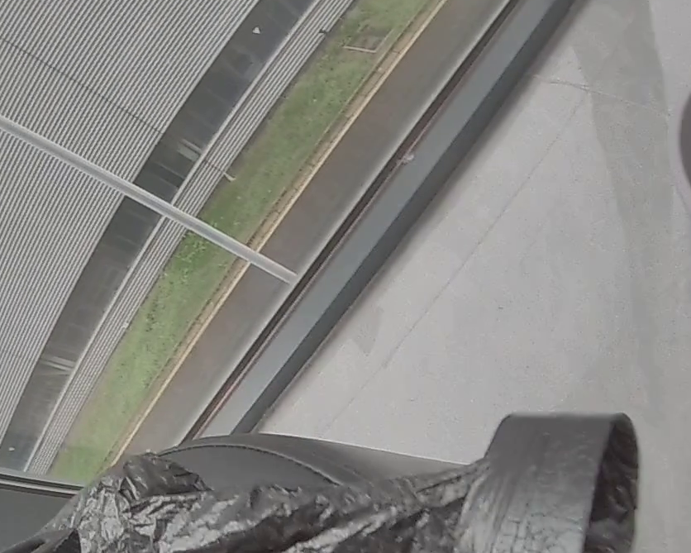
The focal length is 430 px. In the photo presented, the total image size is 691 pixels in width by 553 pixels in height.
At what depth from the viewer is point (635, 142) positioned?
1.817 ft

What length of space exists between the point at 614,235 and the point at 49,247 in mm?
746

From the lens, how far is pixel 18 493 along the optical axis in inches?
22.65

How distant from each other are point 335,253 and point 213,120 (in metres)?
0.312

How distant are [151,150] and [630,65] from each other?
73.0 centimetres

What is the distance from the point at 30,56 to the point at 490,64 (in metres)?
0.695

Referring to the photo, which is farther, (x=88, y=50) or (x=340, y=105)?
(x=340, y=105)

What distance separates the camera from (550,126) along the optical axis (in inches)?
25.54

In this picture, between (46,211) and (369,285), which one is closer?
(46,211)

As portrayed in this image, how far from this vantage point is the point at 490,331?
58.4 centimetres

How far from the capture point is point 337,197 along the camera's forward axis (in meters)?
0.734

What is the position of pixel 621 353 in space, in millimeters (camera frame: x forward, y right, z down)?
(470, 332, 84)

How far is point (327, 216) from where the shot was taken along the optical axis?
0.740 meters

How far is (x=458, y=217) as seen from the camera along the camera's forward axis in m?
0.691

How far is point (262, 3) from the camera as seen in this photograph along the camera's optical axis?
508 millimetres

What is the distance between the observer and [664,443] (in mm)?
399

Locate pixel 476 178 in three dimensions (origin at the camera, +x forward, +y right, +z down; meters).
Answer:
(0.697, 0.216, -0.160)

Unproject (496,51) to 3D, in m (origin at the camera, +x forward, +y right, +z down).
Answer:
(0.711, 0.273, -0.397)

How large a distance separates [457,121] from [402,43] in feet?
0.512

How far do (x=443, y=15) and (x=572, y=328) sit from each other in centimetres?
53.6
